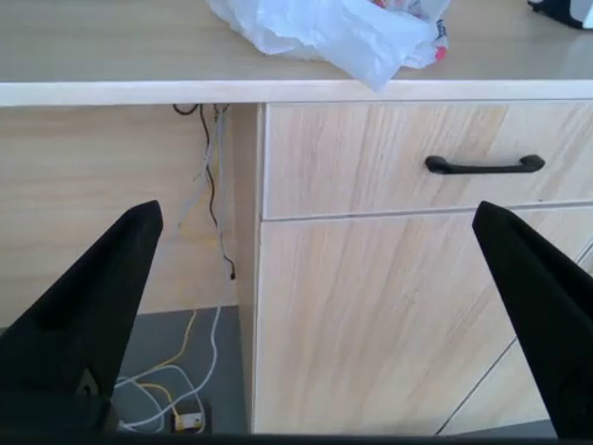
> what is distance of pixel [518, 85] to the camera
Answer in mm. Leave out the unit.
317
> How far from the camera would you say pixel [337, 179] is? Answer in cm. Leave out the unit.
35.3
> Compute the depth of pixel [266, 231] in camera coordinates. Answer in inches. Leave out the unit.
15.1
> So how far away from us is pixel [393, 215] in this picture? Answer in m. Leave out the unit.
0.395
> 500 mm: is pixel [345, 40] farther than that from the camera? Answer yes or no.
No.
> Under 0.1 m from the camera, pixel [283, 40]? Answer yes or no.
No.
